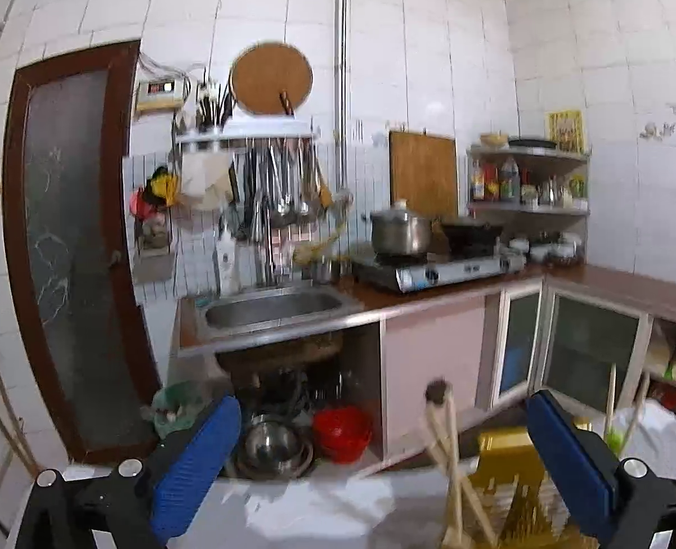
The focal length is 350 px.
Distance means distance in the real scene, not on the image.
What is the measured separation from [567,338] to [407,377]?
32.19 inches

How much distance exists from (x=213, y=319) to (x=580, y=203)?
1925mm

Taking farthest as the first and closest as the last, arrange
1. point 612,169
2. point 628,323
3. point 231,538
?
point 612,169 > point 628,323 > point 231,538

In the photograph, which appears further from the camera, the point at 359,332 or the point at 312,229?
the point at 312,229

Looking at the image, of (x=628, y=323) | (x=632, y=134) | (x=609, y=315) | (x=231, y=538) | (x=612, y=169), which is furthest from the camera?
(x=612, y=169)

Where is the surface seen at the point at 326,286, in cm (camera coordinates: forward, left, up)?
(139.2, 4.7, -4.5)

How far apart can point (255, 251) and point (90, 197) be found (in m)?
0.767

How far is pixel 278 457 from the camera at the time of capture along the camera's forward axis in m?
1.109

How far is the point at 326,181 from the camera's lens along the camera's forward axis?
1.517m

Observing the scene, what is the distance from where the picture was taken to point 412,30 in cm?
156.2

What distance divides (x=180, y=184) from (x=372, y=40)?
117.9 cm

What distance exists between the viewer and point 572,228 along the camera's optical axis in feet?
5.710

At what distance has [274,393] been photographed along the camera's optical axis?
4.490ft

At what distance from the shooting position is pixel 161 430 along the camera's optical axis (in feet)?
3.352

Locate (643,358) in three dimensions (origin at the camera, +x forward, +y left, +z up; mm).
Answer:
(964, -1211, -319)

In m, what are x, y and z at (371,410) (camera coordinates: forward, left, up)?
(1.221, -0.116, -0.506)

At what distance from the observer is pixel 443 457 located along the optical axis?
0.226 meters

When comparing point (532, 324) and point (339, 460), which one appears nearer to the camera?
point (339, 460)

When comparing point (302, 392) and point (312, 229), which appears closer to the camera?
point (302, 392)

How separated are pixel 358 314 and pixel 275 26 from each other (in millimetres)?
1335

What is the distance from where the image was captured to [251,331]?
3.069 feet

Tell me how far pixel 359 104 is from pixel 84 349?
1.675 m

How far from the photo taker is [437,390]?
132.4cm
